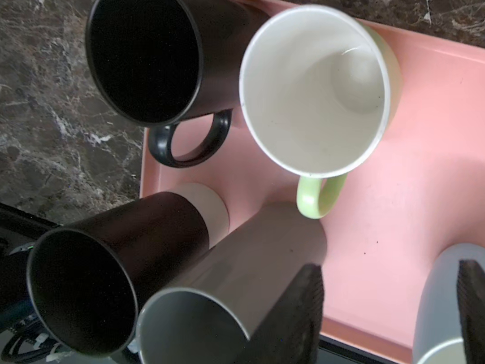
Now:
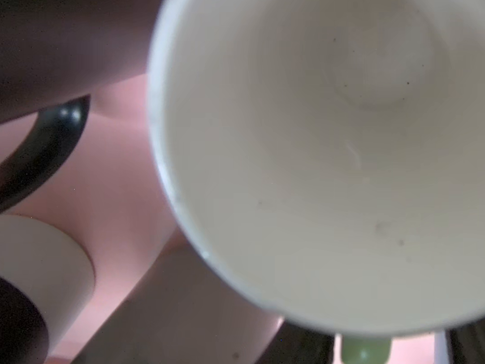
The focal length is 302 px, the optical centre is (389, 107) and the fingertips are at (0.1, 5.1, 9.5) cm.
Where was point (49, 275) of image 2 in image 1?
[210, 209]
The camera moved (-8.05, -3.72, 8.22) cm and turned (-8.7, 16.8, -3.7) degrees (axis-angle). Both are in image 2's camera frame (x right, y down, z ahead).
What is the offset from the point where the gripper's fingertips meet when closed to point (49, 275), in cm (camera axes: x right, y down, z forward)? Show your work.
In image 1: (210, 209)
Lens distortion: small
With the camera's turn undone = (210, 209) rotated by (8.7, -16.8, 3.7) degrees = (66, 162)
Disparity in y = 162 - 275 = -113 px
Pixels from centre = 162 - 107 = 55 px
Depth = (focal length · move down - pixels from centre · move ahead) / disparity = (302 · (-3.72) - 55 · 8.22) / (-113) = (-1123.44 - 452.1) / (-113) = -1575.54 / (-113) = 13.9 cm
Right of the camera ≈ -15.7 cm
Down from the camera ≈ 7.2 cm
Offset = (right, down, depth) - fingertips = (-15.7, 7.2, 13.9) - (0.1, 5.1, 9.5) = (-15.8, 2.1, 4.4) cm
Between the fingers? no
